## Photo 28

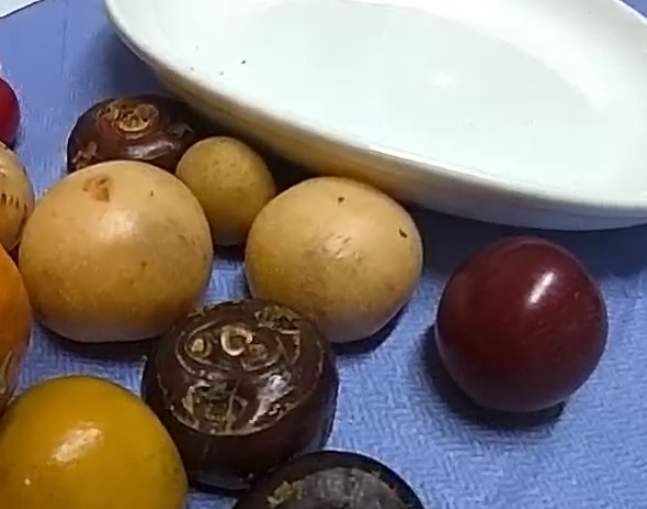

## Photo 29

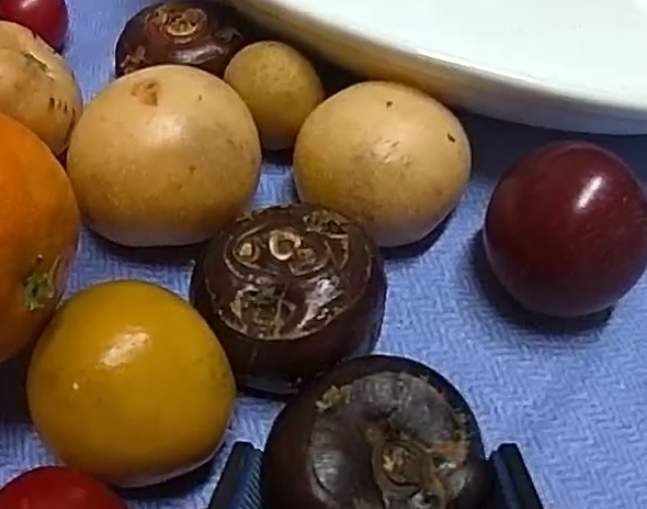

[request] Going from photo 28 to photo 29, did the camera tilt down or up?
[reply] down
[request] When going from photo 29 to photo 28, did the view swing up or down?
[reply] up
